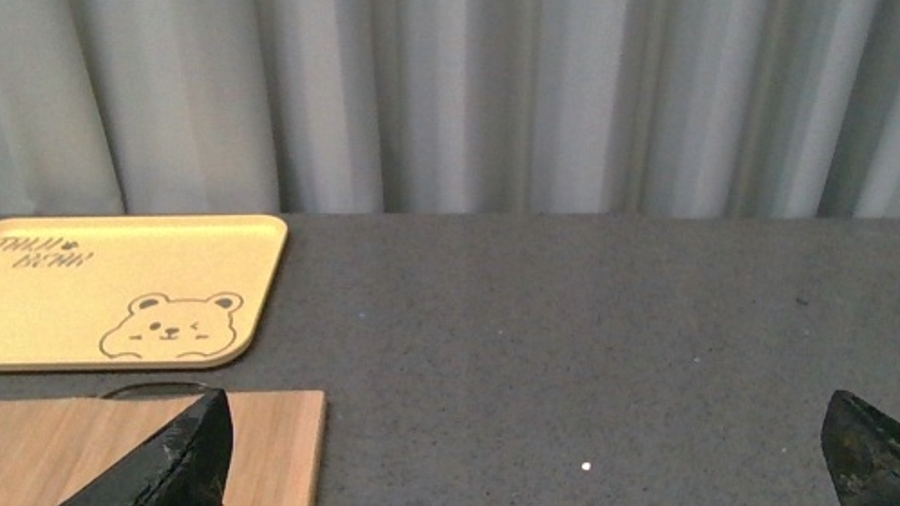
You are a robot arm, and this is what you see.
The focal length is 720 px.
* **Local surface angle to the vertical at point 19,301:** 89°
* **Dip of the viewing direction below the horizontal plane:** 30°
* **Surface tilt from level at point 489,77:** 90°
